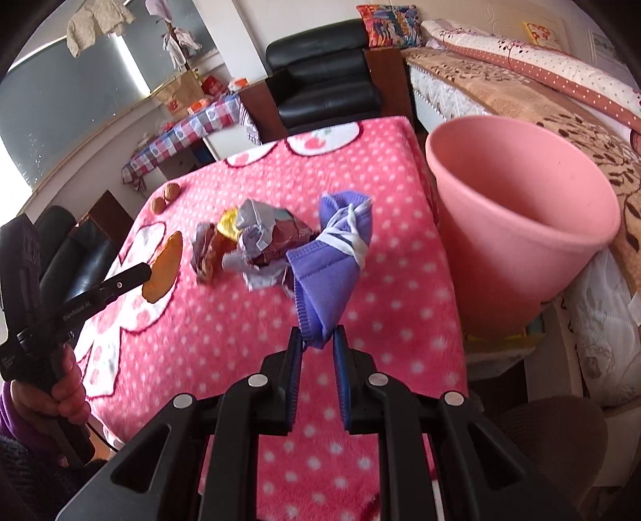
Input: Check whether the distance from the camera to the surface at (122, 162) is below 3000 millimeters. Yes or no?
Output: Yes.
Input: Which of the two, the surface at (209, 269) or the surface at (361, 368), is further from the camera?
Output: surface at (209, 269)
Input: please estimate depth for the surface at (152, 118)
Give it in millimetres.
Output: 1643
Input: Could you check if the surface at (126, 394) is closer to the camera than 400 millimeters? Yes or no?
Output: Yes.
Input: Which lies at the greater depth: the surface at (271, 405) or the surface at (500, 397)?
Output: surface at (500, 397)
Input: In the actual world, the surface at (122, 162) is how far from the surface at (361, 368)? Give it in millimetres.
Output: 2393
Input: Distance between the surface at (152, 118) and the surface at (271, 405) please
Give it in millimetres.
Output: 2728
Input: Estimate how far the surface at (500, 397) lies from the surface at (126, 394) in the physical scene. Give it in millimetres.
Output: 638
